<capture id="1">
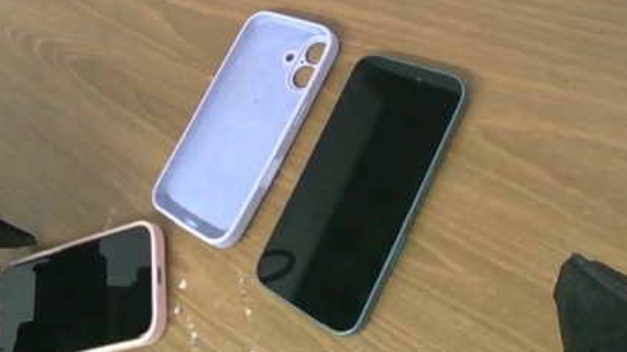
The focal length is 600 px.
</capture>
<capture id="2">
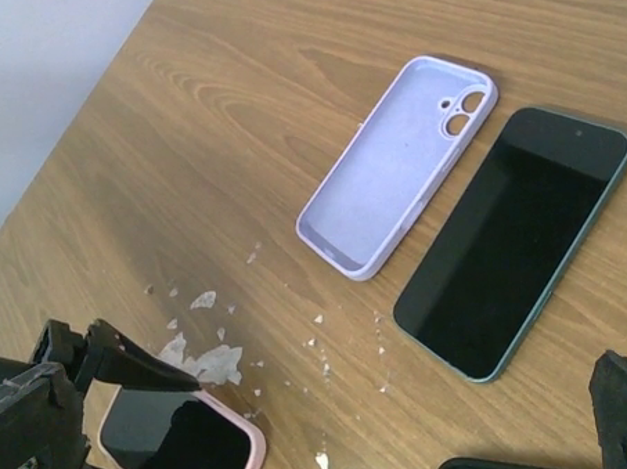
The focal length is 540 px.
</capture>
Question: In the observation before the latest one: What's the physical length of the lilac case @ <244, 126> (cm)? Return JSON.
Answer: {"value_cm": 15.3}

